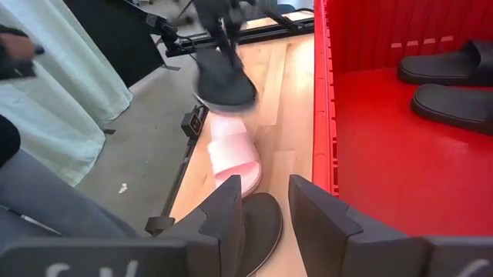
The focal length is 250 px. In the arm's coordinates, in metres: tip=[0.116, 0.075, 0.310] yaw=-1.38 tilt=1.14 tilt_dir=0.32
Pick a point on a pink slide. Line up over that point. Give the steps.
Pink slide: pixel (234, 154)
Spot straight below the gripper: below the image
Offset right in the image ≈ -0.107 m
Offset up in the image ≈ 0.255 m
Image right, in the arm's axes = (cos(yaw), sin(yaw)) = (cos(-1.38), sin(-1.38)) = (0.190, -0.982)
Image up, in the arm's axes = (-sin(yaw), cos(yaw)) = (0.982, 0.190)
Move = offset right * image right + offset up * image up = -0.107 * (0.190, -0.982) + 0.255 * (0.982, 0.190) = (0.230, 0.154) m
Target = tip + move = (0.116, 0.075) + (0.230, 0.154) = (0.346, 0.229) m
Distance to move = sqrt(0.230^2 + 0.154^2) = 0.277 m
Lined up before the move (within 0.02 m)? 0.277 >= 0.02, so no
